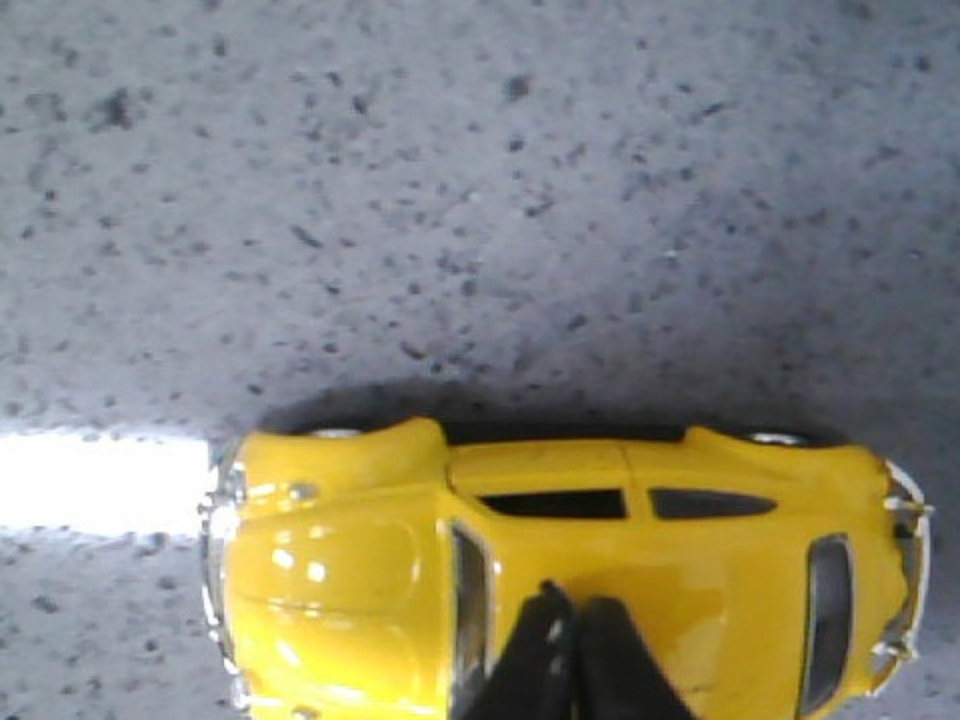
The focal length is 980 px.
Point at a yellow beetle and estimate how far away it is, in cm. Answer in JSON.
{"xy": [375, 561], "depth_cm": 13.1}
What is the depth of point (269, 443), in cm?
14.0
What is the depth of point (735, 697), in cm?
13.2
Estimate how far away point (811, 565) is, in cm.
13.7
